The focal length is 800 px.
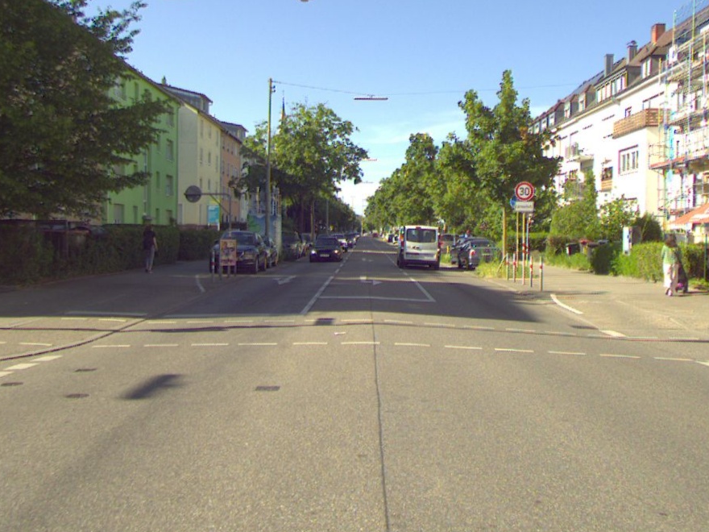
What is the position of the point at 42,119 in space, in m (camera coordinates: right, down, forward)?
(-7.29, -3.29, 18.18)

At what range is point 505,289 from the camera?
22.9 metres

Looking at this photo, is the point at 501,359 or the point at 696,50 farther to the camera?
the point at 696,50

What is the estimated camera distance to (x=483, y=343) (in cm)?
1109

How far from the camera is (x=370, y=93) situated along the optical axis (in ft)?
129

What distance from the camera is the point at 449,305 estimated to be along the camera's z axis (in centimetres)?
1758

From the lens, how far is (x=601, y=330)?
1446 centimetres

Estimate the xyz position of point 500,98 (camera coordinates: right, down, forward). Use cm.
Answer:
(572, -635, 3169)

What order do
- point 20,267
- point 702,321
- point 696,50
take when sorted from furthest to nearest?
point 696,50, point 20,267, point 702,321

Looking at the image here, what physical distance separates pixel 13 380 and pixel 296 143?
48907 millimetres

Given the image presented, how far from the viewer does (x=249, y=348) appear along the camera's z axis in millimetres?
10291

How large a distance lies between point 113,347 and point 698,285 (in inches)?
728

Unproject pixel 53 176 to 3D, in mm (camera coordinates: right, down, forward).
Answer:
(-7945, -2252, 20573)

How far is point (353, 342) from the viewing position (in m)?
10.8

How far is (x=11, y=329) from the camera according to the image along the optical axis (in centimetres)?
1240

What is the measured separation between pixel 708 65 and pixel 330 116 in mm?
28276

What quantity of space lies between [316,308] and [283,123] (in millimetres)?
41266

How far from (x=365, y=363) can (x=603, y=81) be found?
187ft

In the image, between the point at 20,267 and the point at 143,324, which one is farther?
the point at 20,267

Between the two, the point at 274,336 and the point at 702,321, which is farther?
the point at 702,321

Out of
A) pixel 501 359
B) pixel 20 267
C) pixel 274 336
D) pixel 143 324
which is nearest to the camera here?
pixel 501 359

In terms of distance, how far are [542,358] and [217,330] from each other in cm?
502

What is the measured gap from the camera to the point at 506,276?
2892 cm
